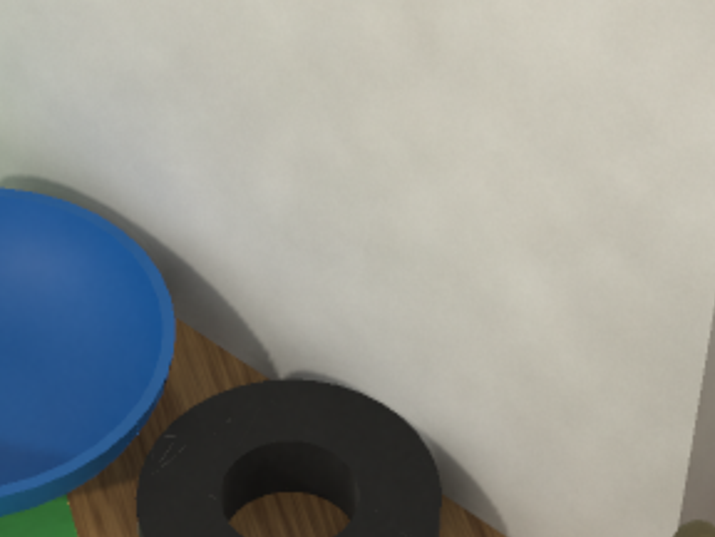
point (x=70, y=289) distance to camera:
65.7 cm
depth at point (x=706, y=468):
56.6 cm
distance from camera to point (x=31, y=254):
66.0 cm
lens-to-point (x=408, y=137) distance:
55.6 cm
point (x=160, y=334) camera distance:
62.9 cm
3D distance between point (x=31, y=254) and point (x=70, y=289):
1.4 cm
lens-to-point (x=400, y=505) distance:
60.1 cm
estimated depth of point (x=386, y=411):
62.1 cm
